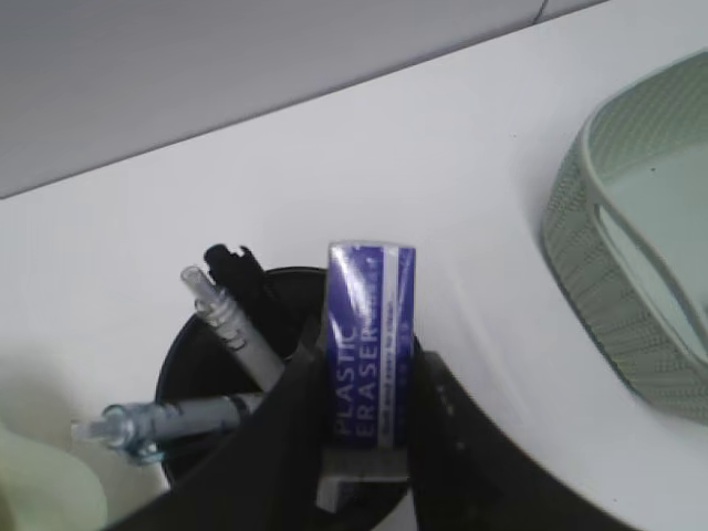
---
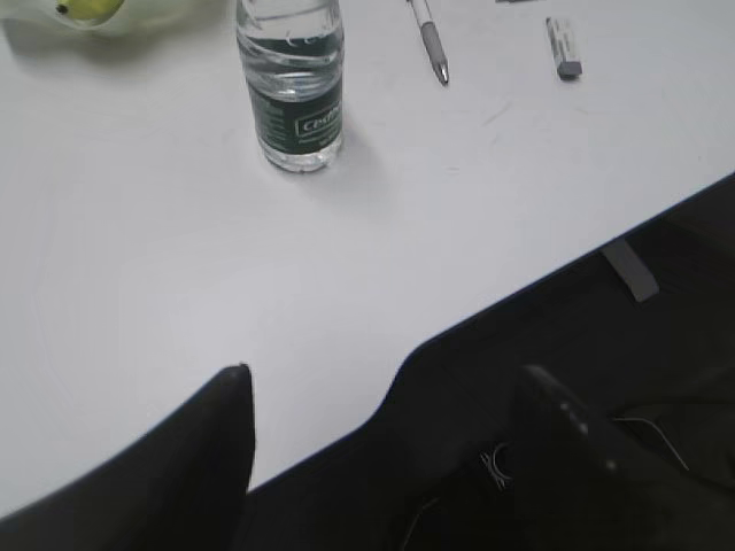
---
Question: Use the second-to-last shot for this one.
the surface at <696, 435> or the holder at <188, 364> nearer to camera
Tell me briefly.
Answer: The holder at <188, 364>, by the look of it.

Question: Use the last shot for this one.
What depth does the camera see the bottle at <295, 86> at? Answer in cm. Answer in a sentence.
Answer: Its depth is about 30.3 centimetres.

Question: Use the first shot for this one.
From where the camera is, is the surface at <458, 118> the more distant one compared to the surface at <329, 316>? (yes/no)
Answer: yes

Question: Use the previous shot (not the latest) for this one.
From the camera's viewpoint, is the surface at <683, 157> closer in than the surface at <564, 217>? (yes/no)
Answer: no

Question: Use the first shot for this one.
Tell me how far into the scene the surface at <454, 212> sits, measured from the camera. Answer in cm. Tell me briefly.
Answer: Roughly 30.3 centimetres from the viewpoint.

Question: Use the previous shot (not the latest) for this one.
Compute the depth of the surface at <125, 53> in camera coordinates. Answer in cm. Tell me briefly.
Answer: Approximately 24.7 centimetres.

